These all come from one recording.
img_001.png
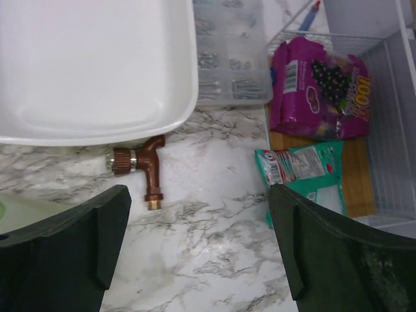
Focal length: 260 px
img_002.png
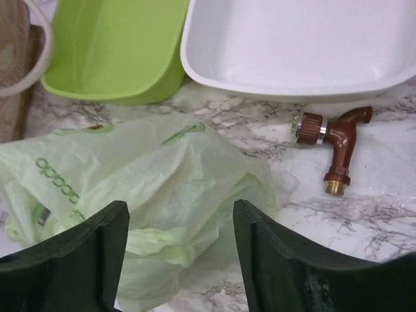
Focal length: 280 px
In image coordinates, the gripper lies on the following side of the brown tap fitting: left.
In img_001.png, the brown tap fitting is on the left.
